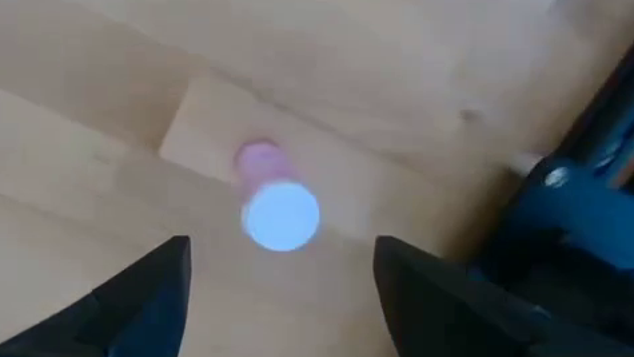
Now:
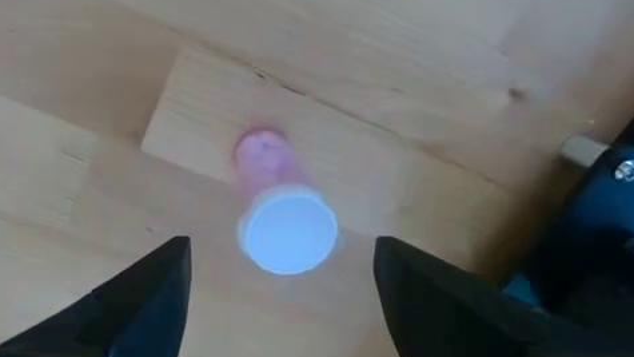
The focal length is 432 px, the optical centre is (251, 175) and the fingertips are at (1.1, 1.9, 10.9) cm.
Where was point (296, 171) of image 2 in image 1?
[289, 172]
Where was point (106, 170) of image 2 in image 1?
[130, 173]
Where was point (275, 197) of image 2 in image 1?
[272, 188]
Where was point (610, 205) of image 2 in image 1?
[545, 207]
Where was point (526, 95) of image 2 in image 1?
[475, 116]
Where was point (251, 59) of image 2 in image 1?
[251, 82]
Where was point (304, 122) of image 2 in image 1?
[295, 135]
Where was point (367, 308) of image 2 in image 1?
[351, 297]
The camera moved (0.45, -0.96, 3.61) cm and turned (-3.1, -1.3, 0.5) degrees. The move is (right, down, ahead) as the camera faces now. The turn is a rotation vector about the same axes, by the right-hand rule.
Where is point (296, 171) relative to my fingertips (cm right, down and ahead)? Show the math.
Same point in image 1: (289, 172)
Lens distortion: small
With the camera's turn undone = (289, 172) rotated by (3.1, 1.3, -0.5) degrees = (299, 148)
Shift in y = 148 - 171 = -23 px
Pixels from centre = 148 - 175 = -27 px
Depth = (focal length * move down - pixels from centre * move ahead) / shift = (432 * (-0.96) - (-27) * 3.61) / (-23) = (-414.72 - (-97.47)) / (-23) = -317.25 / (-23) = 13.8 cm
Right of the camera = (x - centre x) * depth / focal length = (296 - 251) * 13.8 / 432 = 1.4 cm
Down from the camera = (y - centre y) * depth / focal length = (171 - 175) * 13.8 / 432 = -0.1 cm
Offset = (right, down, depth) - fingertips = (1.4, -0.1, 13.8) - (1.1, 1.9, 10.9) = (0.3, -2.0, 2.9) cm
Would closing now pinch that exact spot? no
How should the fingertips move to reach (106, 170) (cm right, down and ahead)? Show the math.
Same point in image 1: (130, 173)
Lens distortion: small
With the camera's turn undone = (130, 173) rotated by (3.1, 1.3, -0.5) degrees = (140, 151)
Shift in x = 140 - 106 = 34 px
Pixels from centre = 140 - 251 = -111 px
Depth = (focal length * move right - pixels from centre * move ahead) / shift = (432 * 0.45 - (-111) * 3.61) / 34 = (194.4 - (-400.71)) / 34 = 595.11 / 34 = 17.5 cm
Right of the camera = (x - centre x) * depth / focal length = (106 - 251) * 17.5 / 432 = -5.9 cm
Down from the camera = (y - centre y) * depth / focal length = (170 - 175) * 17.5 / 432 = -0.2 cm
Offset = (right, down, depth) - fingertips = (-5.9, -0.2, 17.5) - (1.1, 1.9, 10.9) = (-7.0, -2.1, 6.6) cm
Would closing now pinch that exact spot? no
